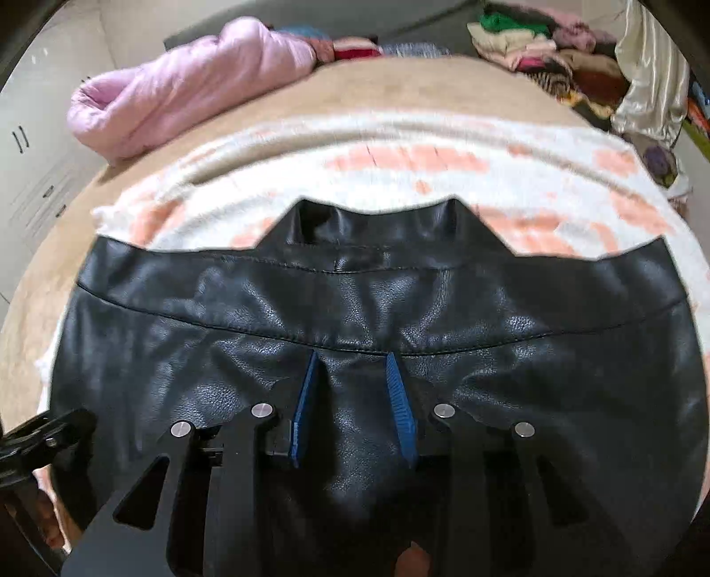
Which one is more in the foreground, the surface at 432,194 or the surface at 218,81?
The surface at 432,194 is closer to the camera.
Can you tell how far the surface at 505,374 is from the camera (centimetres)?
I'd estimate 8.8 centimetres.
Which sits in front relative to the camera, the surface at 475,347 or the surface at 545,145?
The surface at 475,347, by the look of it.
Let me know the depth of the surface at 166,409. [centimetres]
Somewhere near 9.8 centimetres.
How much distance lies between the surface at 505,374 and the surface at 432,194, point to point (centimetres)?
Looks like 17.7 centimetres.
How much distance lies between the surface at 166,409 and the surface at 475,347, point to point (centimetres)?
About 14.0 centimetres.
